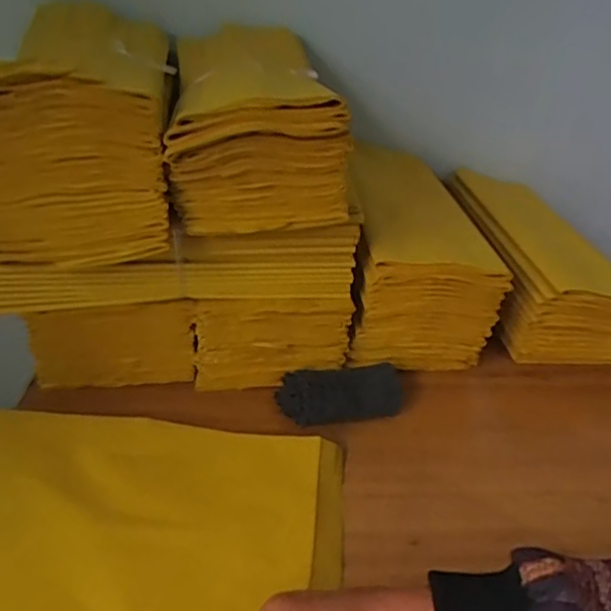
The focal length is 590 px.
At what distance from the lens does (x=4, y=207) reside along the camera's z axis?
16.52 inches

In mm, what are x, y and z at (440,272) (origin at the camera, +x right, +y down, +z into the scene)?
(122, -30, 531)

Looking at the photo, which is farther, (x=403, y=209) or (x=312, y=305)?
(x=403, y=209)

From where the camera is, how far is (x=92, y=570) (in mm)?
378

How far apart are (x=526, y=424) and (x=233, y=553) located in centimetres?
30.0

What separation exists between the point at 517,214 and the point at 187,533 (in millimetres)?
560

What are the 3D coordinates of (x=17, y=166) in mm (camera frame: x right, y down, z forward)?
(-199, -96, 408)

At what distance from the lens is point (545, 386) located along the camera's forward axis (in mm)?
591

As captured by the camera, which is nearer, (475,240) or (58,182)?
(58,182)

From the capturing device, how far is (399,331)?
567mm

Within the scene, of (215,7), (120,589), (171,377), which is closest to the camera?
(120,589)

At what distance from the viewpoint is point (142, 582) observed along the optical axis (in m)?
0.37

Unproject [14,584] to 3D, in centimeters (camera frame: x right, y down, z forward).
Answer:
(-18.2, 17.5, 37.0)

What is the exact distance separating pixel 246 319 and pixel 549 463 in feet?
0.95

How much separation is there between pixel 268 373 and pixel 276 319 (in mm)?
55

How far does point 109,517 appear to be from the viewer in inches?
16.25

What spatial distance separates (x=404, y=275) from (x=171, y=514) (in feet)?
0.90

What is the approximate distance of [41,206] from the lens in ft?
1.38

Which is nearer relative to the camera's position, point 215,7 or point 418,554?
point 418,554

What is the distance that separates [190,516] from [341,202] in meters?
0.26

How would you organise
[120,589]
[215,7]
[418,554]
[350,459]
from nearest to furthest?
[120,589]
[418,554]
[350,459]
[215,7]

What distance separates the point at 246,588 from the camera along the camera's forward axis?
371mm

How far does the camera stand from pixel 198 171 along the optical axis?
1.451ft
